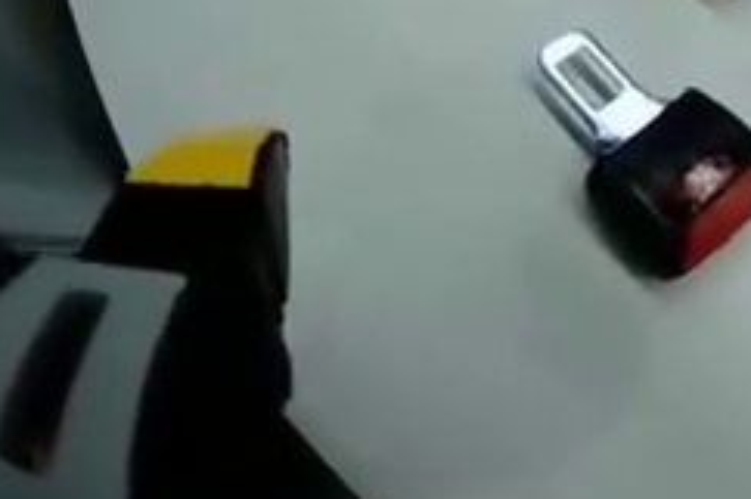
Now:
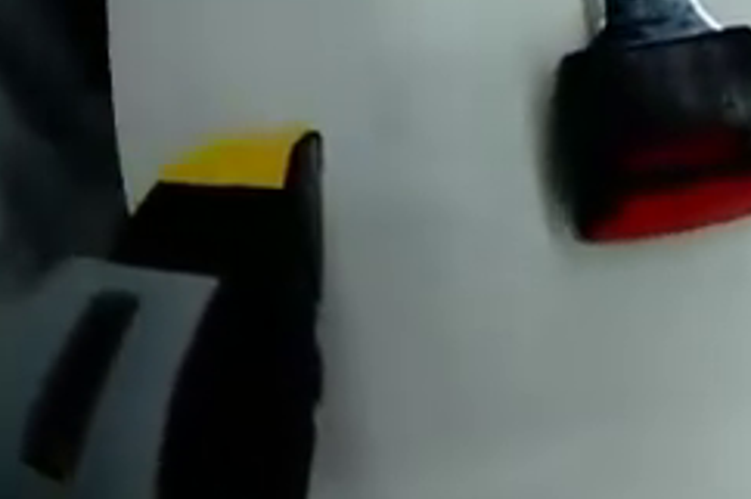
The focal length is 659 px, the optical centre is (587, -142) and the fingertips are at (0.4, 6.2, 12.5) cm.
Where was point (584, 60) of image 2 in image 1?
[600, 162]
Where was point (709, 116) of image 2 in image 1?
[705, 154]
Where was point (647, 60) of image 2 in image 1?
[640, 140]
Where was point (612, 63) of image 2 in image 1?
[620, 153]
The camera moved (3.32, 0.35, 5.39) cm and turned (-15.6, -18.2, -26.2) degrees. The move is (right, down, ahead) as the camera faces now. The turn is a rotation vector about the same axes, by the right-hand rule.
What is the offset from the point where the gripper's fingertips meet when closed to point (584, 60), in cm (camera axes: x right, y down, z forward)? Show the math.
Match in image 1: (600, 162)
Lens distortion: too large to triangulate
Depth by eye: about 14.1 cm
Right of the camera: about -0.1 cm
Down from the camera: about 4.5 cm
From the fingertips = (right, down, depth) - fingertips = (-0.1, 4.5, 14.1) - (0.4, 6.2, 12.5) = (-0.5, -1.7, 1.6) cm
Would closing now pinch that exact spot? no
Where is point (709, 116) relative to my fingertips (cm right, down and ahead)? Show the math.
Match in image 1: (705, 154)
Lens distortion: too large to triangulate
Depth by eye: about 13.1 cm
Right of the camera: about 2.6 cm
Down from the camera: about 5.5 cm
From the fingertips = (right, down, depth) - fingertips = (2.6, 5.5, 13.1) - (0.4, 6.2, 12.5) = (2.2, -0.7, 0.6) cm
Would closing now pinch that exact spot? maybe
